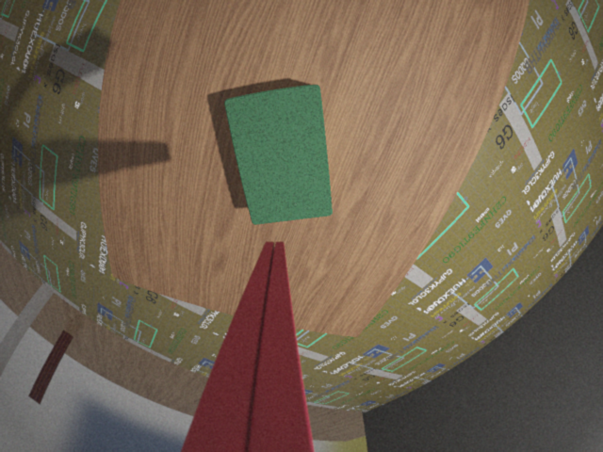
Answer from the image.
Operator: Looking at this photo, what's the depth of the point at column 304, row 264?
Robot: 0.283 m
Operator: Camera-to-point at column 336, row 146 range?
Robot: 0.214 m
Operator: camera to the point at column 369, row 101 distance pls
Robot: 0.192 m
Operator: Is distance camera to the sponge at column 282, row 153 smaller than 0.08 m?
Robot: no
Operator: Tell me the distance from the viewpoint to the point at column 34, row 153.
Robot: 0.191 m
Operator: How far into the scene is the point at column 126, row 118, counting from the camera?
Robot: 0.189 m
